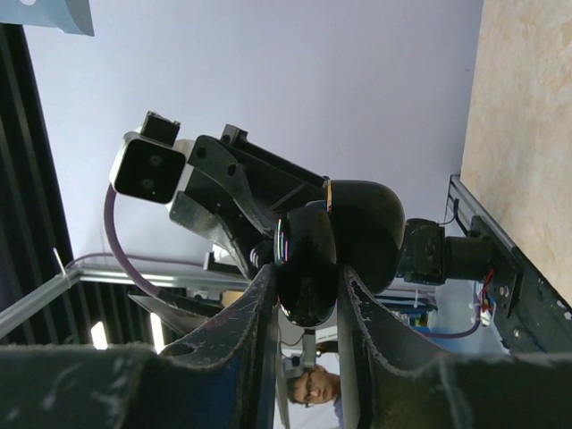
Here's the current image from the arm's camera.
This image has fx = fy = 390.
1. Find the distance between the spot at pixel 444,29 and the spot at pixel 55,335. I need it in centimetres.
about 282.9 cm
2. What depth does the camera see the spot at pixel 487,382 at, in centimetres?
about 3.2 cm
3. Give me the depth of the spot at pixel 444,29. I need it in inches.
about 27.5 in
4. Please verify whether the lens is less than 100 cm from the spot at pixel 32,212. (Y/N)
N
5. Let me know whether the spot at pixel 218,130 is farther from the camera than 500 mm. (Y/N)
Y
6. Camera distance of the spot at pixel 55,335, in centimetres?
about 260.1 cm
